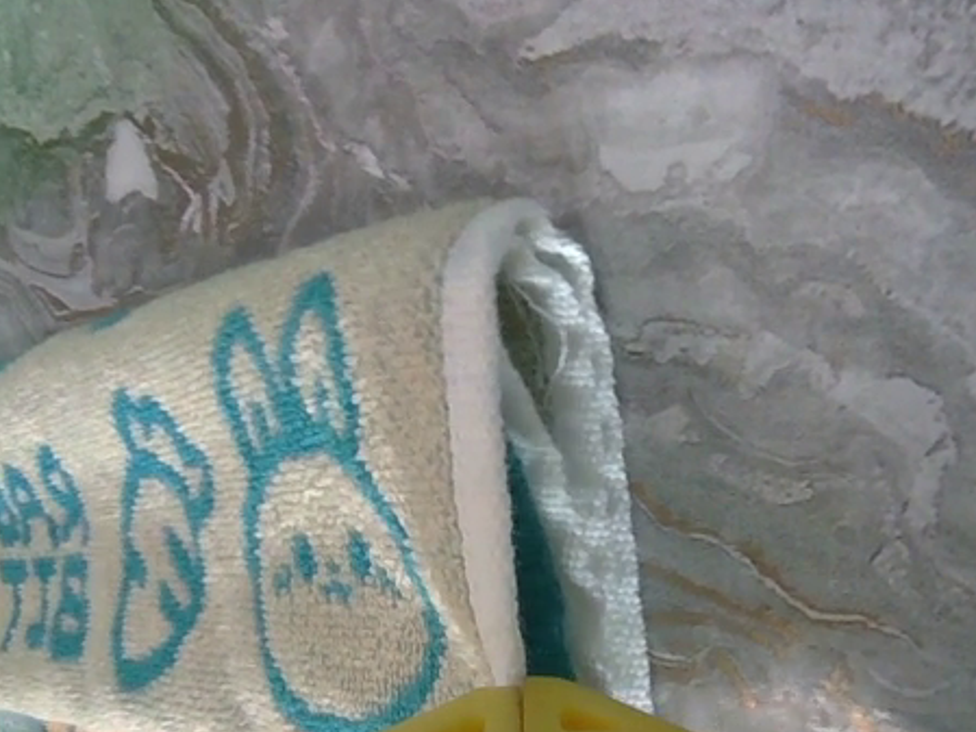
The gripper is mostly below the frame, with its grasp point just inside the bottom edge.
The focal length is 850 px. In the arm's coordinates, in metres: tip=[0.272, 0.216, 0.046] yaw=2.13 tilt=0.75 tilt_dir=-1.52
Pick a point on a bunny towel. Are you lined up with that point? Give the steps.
Bunny towel: at (207, 524)
Spot straight below the gripper: (639, 654)
Error right in the picture ~ -0.074 m
Error up in the picture ~ 0.011 m
Picture right, in the arm's axes = (cos(yaw), sin(yaw)) = (cos(2.13), sin(2.13)) = (-0.531, 0.848)
Picture up, in the arm's axes = (-sin(yaw), cos(yaw)) = (-0.848, -0.531)
Move = error right * picture right + error up * picture up = -0.074 * (-0.531, 0.848) + 0.011 * (-0.848, -0.531) = (0.030, -0.069) m
Target = tip + move = (0.272, 0.216) + (0.030, -0.069) = (0.302, 0.147) m
Distance to move = sqrt(0.030**2 + (-0.069)**2) = 0.075 m
Lined up (within 0.02 m)? 0.075 >= 0.02, so no
